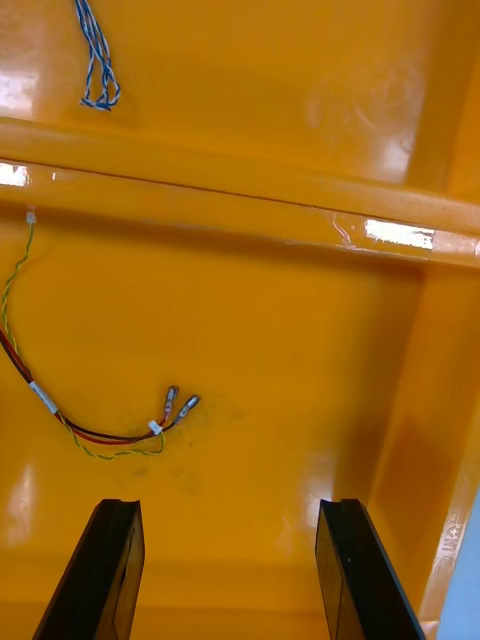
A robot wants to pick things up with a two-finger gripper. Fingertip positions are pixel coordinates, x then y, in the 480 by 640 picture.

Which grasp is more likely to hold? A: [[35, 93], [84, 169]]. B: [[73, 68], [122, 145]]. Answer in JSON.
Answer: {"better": "B", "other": "misses"}

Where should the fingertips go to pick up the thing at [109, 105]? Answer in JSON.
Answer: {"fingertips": [[52, 103], [151, 102]]}

